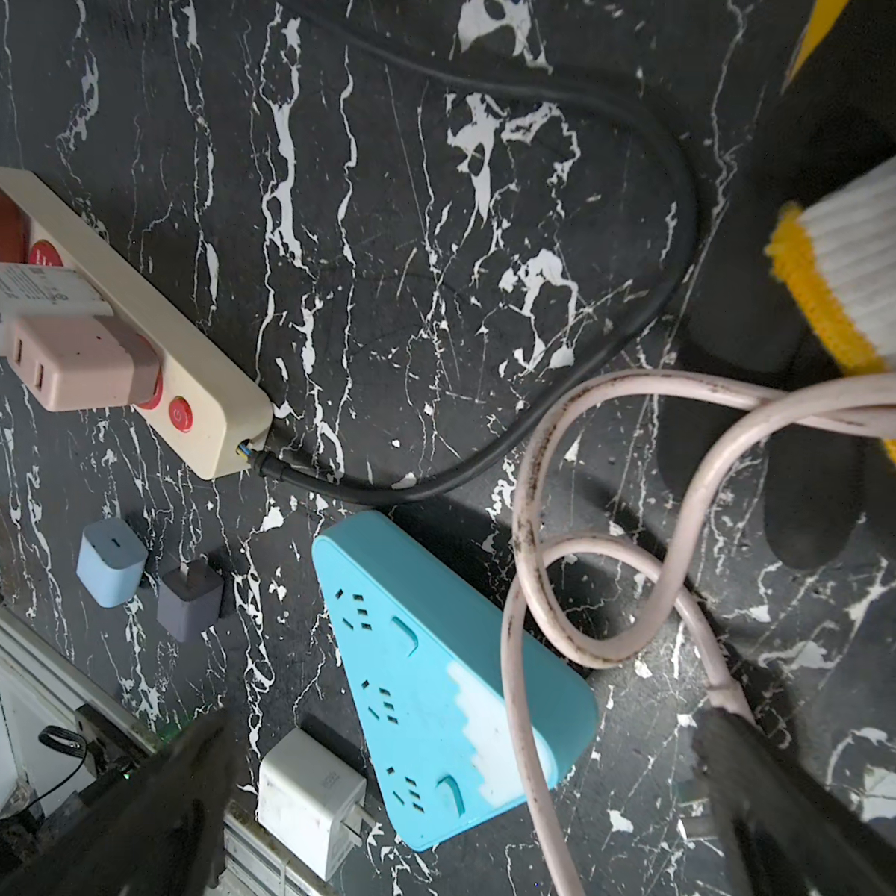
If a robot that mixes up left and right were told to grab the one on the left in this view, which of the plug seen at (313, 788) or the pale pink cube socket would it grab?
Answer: the plug
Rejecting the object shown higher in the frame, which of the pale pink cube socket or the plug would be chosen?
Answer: the plug
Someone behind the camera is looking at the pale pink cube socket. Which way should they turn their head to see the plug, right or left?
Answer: right
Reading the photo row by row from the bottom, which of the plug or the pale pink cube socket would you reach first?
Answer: the plug
